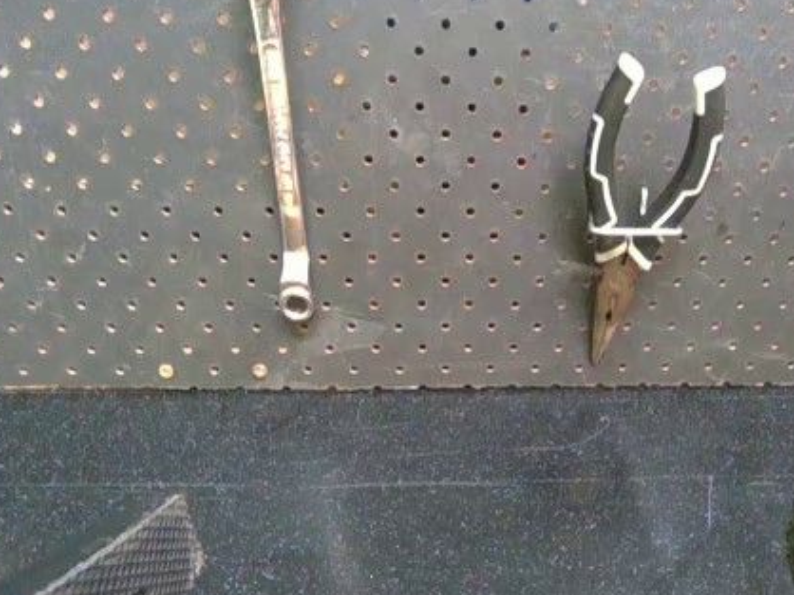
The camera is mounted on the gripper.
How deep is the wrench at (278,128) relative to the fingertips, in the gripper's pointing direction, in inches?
8.8 in
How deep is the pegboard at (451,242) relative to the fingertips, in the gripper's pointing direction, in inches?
9.3 in
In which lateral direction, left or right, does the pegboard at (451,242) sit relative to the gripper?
left
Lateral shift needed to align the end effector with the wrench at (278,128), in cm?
11.0 cm to the left
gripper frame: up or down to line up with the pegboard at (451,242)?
down
